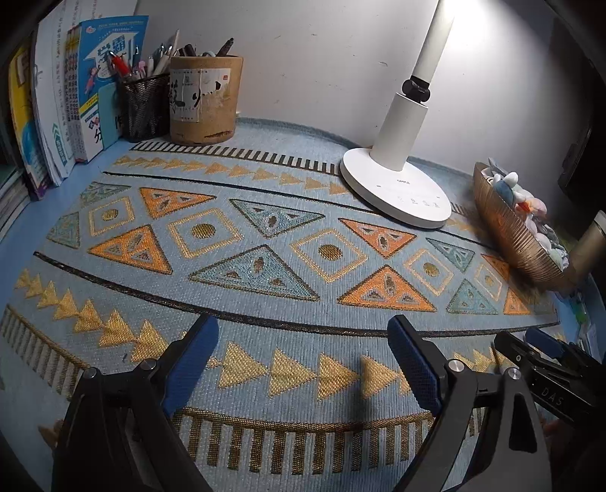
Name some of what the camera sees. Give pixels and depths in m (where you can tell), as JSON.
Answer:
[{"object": "black mesh pen cup", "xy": [143, 106]}, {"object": "white desk lamp", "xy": [397, 181], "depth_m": 0.258}, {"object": "ribbed golden basket", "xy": [507, 234]}, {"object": "brown pen pot", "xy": [204, 101], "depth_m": 0.216}]

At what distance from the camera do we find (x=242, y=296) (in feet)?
0.461

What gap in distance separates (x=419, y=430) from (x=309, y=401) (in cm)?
7.5

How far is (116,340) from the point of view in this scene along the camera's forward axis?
0.099 m

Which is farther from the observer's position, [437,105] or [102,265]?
[437,105]

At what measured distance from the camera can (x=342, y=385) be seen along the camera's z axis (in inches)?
4.52

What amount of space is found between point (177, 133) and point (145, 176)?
8.4 centimetres

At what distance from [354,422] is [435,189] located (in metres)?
0.300

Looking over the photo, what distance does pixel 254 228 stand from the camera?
182mm

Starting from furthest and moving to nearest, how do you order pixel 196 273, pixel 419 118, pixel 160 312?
pixel 419 118
pixel 196 273
pixel 160 312

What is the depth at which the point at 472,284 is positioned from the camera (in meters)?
0.193

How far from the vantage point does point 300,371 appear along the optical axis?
0.117 metres

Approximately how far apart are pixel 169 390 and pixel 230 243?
4.76 inches

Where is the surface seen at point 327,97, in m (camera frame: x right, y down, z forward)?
(0.039, -0.228, 0.285)

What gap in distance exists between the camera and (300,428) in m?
0.095

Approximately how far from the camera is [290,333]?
131mm

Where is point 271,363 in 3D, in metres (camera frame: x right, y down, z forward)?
(-0.016, 0.061, 0.117)

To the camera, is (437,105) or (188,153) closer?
(188,153)
